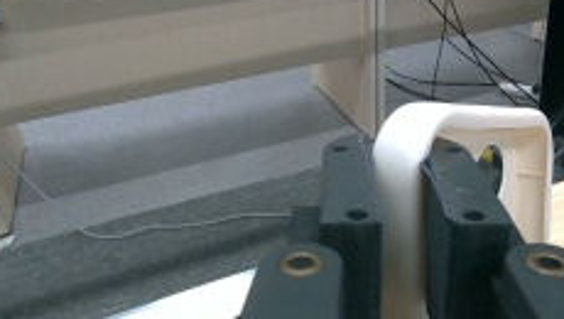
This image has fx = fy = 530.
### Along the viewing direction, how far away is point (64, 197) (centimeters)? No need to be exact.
I'd say 171 centimeters.

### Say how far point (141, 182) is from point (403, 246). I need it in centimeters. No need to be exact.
It's about 171 centimeters.

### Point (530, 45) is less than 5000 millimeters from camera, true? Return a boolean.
true

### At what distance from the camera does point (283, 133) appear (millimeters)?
It's roughly 1933 millimeters from the lens.

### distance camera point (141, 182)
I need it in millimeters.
The camera is 1742 millimeters from point (141, 182).

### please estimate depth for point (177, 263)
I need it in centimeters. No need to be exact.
Depth: 141 centimeters.

